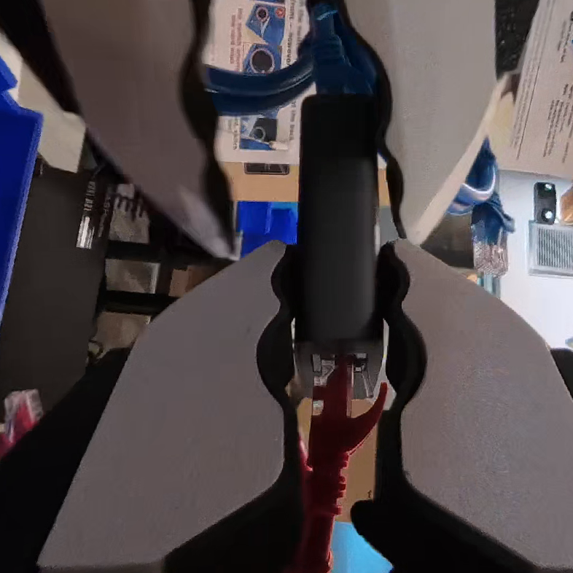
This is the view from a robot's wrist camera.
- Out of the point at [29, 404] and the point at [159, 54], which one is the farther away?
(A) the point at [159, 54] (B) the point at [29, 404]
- (B) the point at [29, 404]
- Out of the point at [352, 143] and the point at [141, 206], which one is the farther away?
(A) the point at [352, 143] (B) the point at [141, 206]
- (B) the point at [141, 206]
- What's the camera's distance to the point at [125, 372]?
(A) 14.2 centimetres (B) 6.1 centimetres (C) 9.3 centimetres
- (C) 9.3 centimetres
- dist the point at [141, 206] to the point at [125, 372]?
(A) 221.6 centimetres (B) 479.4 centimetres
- (A) 221.6 centimetres
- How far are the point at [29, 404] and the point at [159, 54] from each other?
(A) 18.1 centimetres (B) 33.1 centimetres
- (B) 33.1 centimetres
